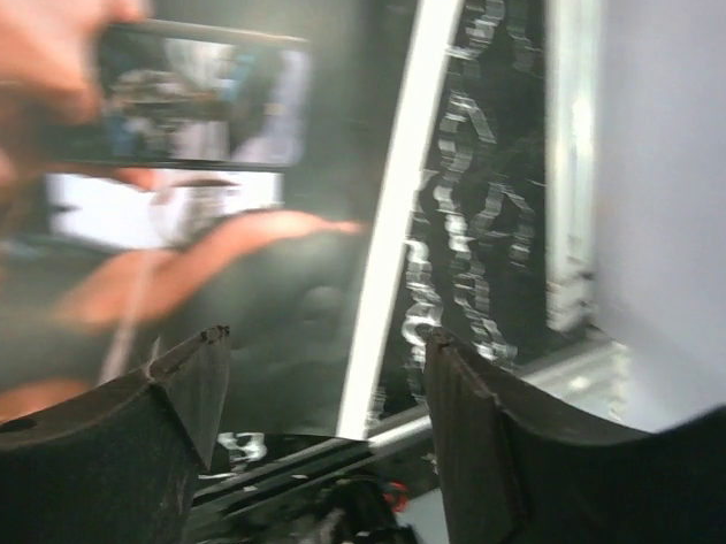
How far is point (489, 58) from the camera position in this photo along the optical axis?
32.4 centimetres

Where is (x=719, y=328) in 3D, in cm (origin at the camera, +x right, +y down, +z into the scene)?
(26.6, 4.2, 37.5)

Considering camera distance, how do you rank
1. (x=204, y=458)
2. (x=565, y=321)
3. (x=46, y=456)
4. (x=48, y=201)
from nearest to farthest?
(x=46, y=456)
(x=204, y=458)
(x=48, y=201)
(x=565, y=321)

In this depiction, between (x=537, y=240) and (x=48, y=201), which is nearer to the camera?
(x=48, y=201)

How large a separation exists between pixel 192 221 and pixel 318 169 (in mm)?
81

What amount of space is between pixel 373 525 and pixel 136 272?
242 mm

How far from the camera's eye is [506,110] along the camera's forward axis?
1.124ft

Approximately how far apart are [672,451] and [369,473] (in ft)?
1.301

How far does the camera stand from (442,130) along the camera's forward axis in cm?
33.2

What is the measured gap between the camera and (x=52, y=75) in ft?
0.785

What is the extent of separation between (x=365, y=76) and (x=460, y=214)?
120mm

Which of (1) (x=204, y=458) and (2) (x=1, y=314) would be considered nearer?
(1) (x=204, y=458)

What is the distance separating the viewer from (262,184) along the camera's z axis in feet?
0.971

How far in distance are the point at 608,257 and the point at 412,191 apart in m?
0.224

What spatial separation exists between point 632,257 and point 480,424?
0.397 meters

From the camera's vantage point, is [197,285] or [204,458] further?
[197,285]

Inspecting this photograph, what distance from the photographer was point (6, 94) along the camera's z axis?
237 millimetres

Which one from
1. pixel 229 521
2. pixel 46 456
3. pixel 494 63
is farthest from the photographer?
pixel 229 521

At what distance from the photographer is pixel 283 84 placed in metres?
0.283

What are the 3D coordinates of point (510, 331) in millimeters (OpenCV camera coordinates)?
(124, 50, 423)

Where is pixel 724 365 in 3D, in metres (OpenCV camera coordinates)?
(0.275, 0.071, 0.382)

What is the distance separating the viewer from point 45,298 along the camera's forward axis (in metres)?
0.280

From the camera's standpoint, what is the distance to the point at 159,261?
29.0 centimetres
